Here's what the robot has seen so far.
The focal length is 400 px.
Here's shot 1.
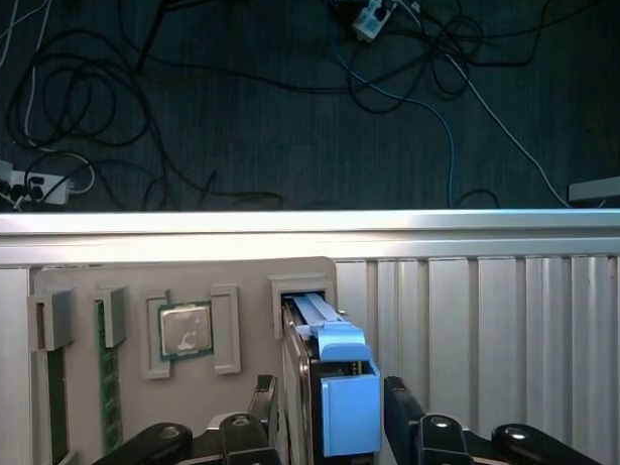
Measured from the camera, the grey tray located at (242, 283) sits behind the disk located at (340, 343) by 14.8 cm.
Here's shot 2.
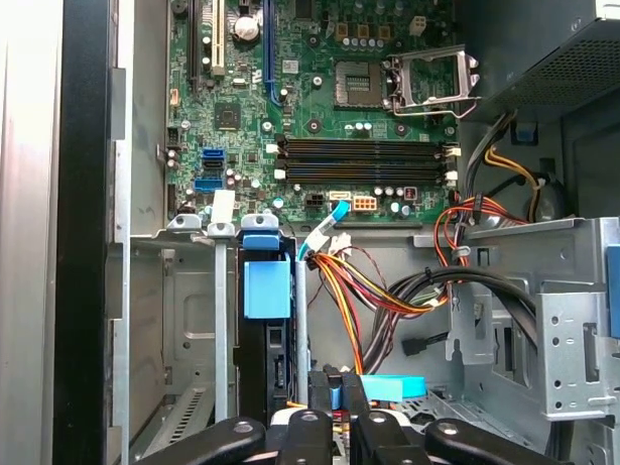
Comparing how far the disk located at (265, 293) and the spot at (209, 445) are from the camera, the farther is the disk located at (265, 293).
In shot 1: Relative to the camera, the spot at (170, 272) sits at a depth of 27.6 cm.
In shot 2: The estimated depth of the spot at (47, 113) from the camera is 33.7 cm.
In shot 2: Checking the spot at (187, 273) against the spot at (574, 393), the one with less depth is the spot at (574, 393).
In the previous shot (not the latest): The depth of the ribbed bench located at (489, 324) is 30.8 cm.
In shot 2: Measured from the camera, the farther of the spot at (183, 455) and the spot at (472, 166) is the spot at (472, 166).
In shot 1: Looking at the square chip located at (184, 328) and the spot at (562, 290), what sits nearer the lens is the square chip located at (184, 328).
